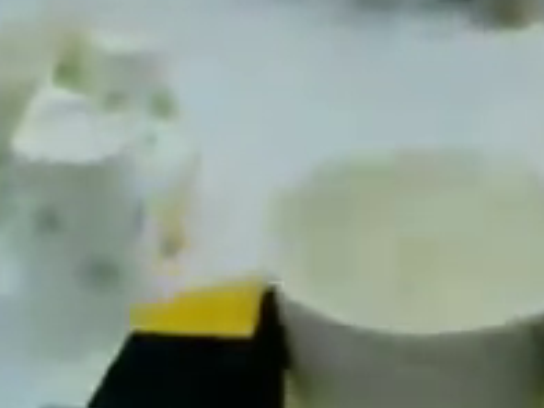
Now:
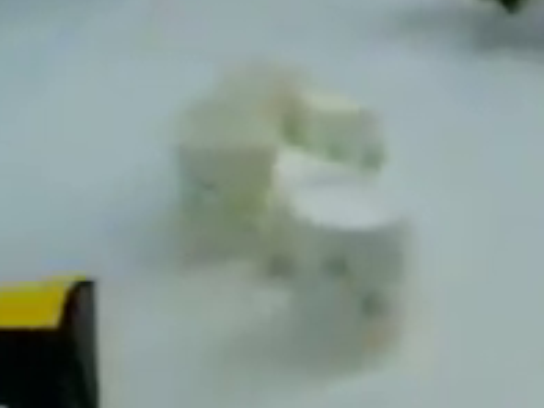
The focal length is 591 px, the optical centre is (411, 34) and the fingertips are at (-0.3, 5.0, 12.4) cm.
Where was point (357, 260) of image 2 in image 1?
[72, 212]
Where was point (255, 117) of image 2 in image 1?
[27, 53]
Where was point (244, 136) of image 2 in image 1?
[8, 72]
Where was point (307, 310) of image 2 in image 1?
[35, 273]
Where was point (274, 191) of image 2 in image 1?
[20, 130]
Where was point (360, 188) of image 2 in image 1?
[104, 123]
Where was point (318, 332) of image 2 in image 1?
[42, 304]
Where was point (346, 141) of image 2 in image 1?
[132, 85]
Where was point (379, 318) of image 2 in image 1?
[112, 290]
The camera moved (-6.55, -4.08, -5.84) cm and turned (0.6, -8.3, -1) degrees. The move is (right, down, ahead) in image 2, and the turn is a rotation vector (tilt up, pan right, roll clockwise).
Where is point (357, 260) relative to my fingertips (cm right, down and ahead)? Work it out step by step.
Match in image 1: (72, 212)
Lens distortion: too large to triangulate
Depth ≈ 24.4 cm
Right of the camera ≈ -2.4 cm
Down from the camera ≈ 9.9 cm
Offset = (right, down, depth) - fingertips = (-2.4, 9.9, 24.4) - (-0.3, 5.0, 12.4) = (-2.1, 4.9, 12.0) cm
Would closing now pinch that exact spot? no
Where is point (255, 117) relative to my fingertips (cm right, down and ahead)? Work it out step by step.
Match in image 1: (27, 53)
Lens distortion: too large to triangulate
Depth ≈ 34.2 cm
Right of the camera ≈ -9.3 cm
Down from the camera ≈ 5.0 cm
Offset = (right, down, depth) - fingertips = (-9.3, 5.0, 34.2) - (-0.3, 5.0, 12.4) = (-9.0, 0.0, 21.8) cm
Would closing now pinch that exact spot? no
